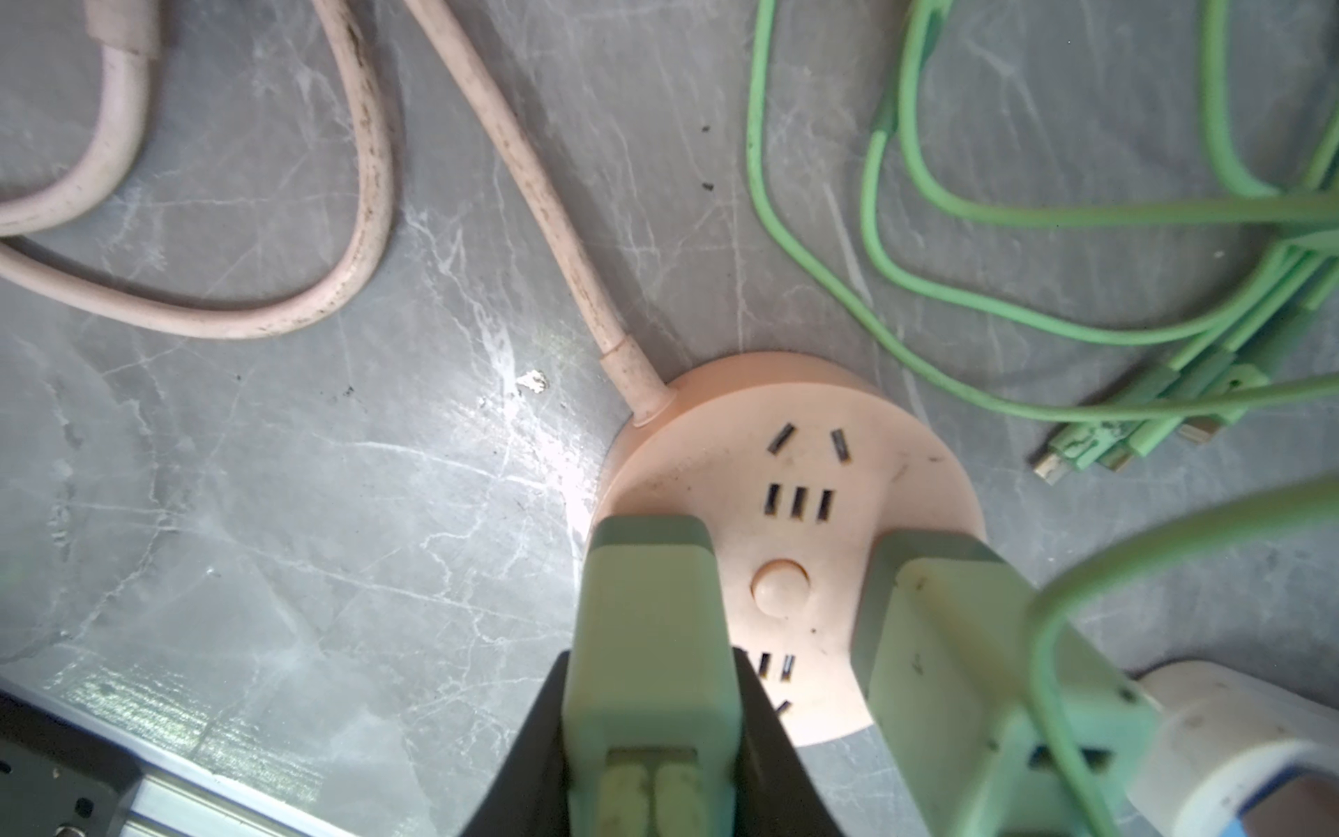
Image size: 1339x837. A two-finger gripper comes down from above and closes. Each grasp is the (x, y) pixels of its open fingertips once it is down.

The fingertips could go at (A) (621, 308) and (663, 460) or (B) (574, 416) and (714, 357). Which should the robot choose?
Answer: B

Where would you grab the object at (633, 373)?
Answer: [[536, 400], [727, 306]]

